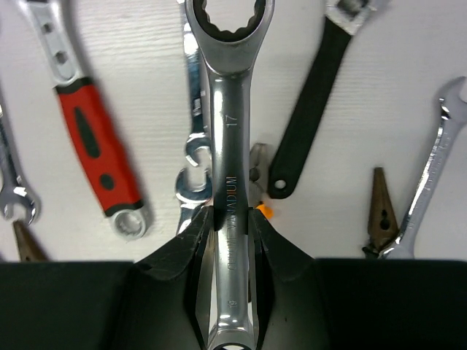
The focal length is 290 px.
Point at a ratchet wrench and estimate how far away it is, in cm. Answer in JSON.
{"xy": [99, 149], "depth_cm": 21.6}
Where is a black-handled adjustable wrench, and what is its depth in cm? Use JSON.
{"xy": [346, 14], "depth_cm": 18.9}
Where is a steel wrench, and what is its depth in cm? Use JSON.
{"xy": [15, 192], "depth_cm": 24.4}
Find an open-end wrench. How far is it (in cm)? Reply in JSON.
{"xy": [453, 120], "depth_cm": 20.5}
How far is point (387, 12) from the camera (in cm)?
19.2
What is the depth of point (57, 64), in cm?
20.7
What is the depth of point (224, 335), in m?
0.145
